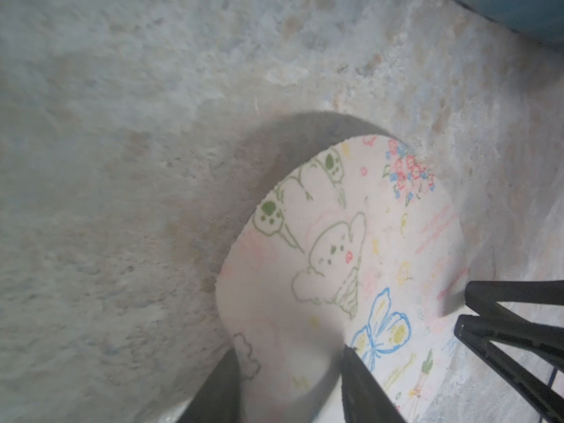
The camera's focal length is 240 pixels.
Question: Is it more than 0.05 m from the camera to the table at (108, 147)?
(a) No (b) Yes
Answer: b

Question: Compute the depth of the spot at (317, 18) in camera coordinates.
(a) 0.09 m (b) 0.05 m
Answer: a

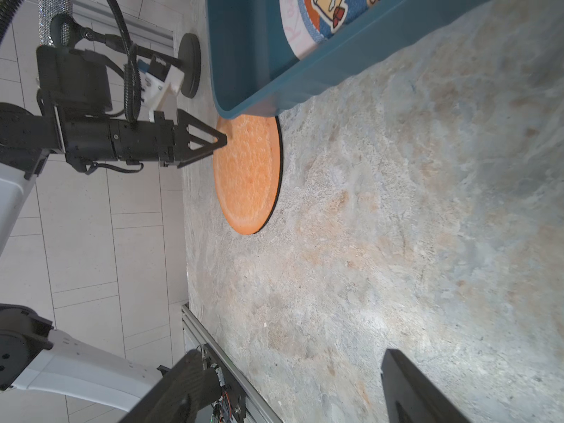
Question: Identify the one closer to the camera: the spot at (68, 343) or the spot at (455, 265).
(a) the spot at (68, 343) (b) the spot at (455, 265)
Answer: b

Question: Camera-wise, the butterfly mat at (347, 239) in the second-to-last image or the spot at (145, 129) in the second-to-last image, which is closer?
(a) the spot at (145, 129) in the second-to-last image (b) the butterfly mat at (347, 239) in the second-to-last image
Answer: a

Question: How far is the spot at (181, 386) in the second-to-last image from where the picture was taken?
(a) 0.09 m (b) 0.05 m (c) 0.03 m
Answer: a

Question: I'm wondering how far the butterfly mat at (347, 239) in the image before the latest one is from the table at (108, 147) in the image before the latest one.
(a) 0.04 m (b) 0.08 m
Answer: b

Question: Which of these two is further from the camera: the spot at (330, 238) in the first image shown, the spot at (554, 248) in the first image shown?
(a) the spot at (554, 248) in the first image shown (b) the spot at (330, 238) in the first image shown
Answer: a

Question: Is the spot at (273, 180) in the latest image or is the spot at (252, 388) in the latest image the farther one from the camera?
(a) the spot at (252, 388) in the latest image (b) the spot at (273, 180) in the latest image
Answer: a

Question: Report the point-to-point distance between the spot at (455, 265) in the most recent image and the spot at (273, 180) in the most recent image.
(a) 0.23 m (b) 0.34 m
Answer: a

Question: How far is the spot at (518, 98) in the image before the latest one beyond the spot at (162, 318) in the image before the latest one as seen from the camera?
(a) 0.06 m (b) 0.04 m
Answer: a

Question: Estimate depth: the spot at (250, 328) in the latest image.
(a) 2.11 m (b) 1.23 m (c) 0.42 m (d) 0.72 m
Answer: c

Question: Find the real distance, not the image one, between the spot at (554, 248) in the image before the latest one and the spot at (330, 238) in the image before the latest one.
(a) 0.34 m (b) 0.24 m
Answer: b

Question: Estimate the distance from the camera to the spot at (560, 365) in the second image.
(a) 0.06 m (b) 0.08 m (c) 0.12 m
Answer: c

